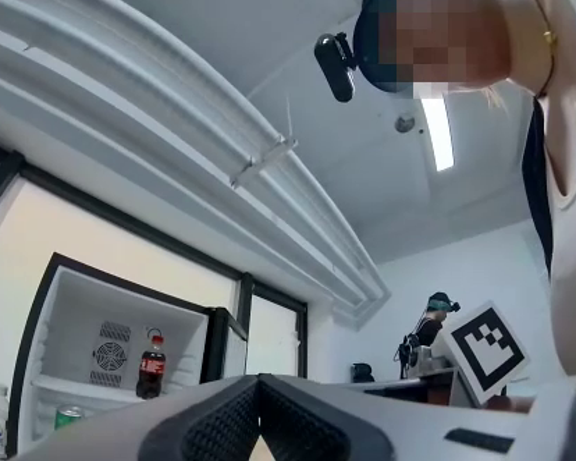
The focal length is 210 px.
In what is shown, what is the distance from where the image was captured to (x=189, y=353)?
452mm

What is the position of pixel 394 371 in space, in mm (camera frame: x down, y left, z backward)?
(1620, -1353, -2109)

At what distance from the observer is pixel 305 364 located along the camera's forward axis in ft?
5.969

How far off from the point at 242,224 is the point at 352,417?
1393 mm

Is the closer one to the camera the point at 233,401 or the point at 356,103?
the point at 233,401

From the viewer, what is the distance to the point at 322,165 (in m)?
2.512

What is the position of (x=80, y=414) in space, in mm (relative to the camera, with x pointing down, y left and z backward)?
(372, 422, -198)

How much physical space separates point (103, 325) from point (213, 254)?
3.218 ft

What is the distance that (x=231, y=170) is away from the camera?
3.542ft

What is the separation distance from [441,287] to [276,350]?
2.205 meters

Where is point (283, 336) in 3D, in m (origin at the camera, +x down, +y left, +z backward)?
(0.952, 0.023, -1.749)

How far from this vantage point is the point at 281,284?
5.989 feet

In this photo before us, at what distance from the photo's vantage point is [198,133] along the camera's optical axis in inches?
35.02

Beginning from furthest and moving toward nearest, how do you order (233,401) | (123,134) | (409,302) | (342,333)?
(409,302) > (342,333) > (123,134) > (233,401)

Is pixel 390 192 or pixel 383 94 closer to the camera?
pixel 383 94

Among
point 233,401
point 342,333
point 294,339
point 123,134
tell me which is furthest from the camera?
point 342,333

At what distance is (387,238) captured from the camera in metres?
3.134

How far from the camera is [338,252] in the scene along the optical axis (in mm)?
1800

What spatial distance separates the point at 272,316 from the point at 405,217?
2577 millimetres

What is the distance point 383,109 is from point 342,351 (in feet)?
8.433

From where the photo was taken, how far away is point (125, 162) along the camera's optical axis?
83.0 cm

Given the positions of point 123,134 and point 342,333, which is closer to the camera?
point 123,134

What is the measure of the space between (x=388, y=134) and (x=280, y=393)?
8.761 feet
